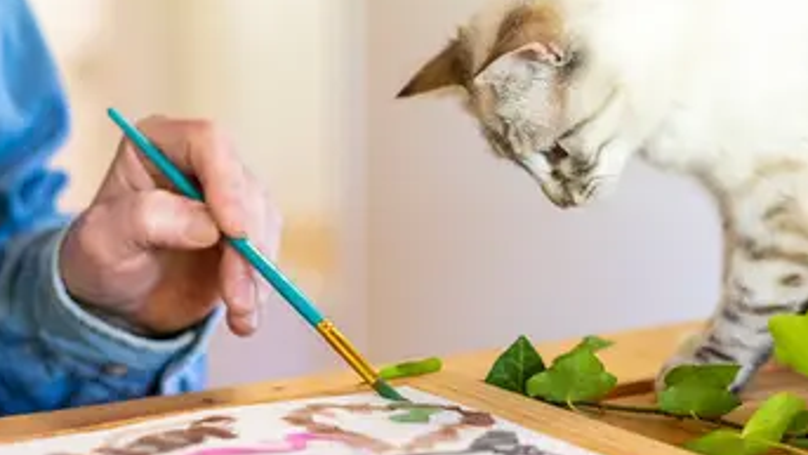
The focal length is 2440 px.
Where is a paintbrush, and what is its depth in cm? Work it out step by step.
Position in the image: (265, 267)
Endpoints: (109, 109), (396, 399)
Apparent span = √((396 - 109)² + (399 - 109)²) = 408 px
True span ≈ 19.8 cm
Depth = focal length × true span / apparent span = 2440 × 19.8 / 408 = 118.4 cm
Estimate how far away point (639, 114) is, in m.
1.204
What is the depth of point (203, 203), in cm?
125.9
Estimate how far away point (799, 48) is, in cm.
116.8
